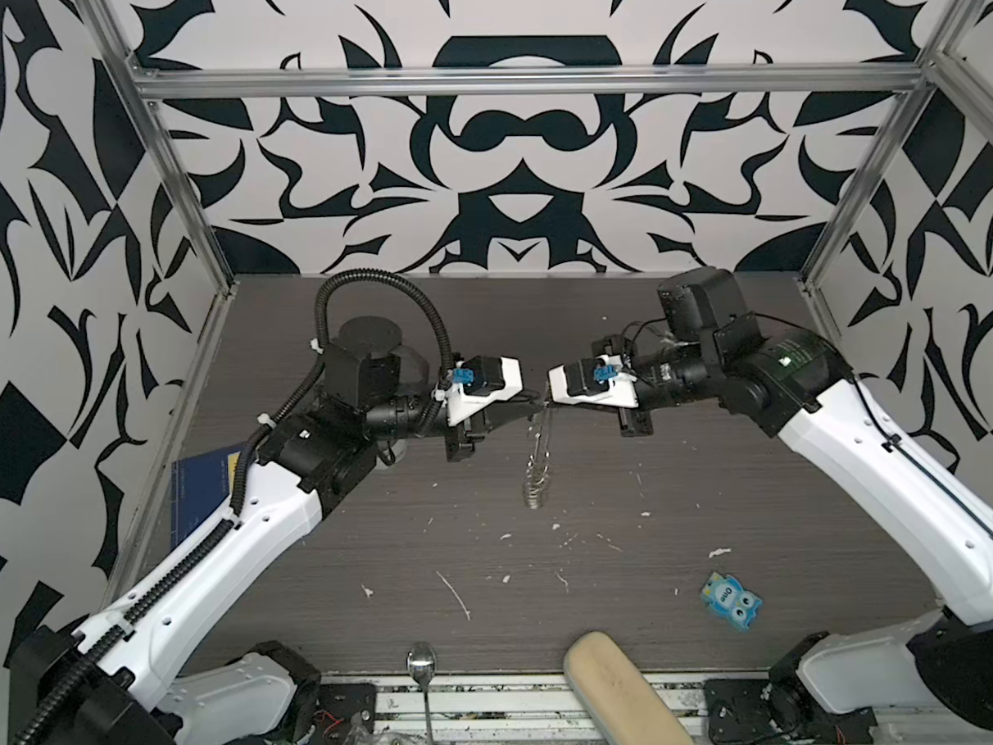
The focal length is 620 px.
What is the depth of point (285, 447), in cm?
53.6
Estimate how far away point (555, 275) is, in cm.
127.0
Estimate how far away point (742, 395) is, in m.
0.51
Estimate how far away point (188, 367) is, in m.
1.16
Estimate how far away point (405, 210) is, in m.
1.16
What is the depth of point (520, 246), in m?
1.22
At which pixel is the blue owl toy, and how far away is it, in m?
(726, 594), 0.834 m
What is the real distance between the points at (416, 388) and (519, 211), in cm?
63.6
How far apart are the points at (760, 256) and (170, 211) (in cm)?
110.5
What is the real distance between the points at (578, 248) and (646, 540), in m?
0.57
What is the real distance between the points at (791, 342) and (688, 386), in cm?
10.2
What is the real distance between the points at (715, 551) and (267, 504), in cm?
65.7
